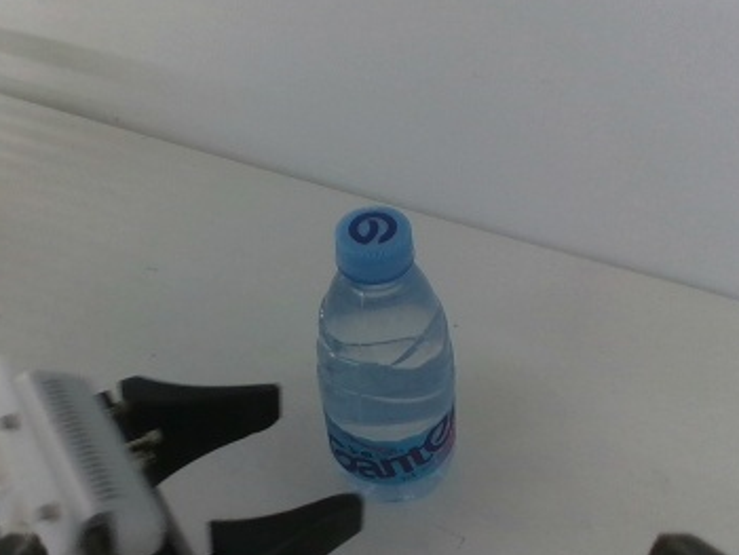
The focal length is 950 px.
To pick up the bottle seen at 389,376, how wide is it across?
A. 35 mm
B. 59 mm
B.

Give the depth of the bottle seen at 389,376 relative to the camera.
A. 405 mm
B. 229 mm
A.

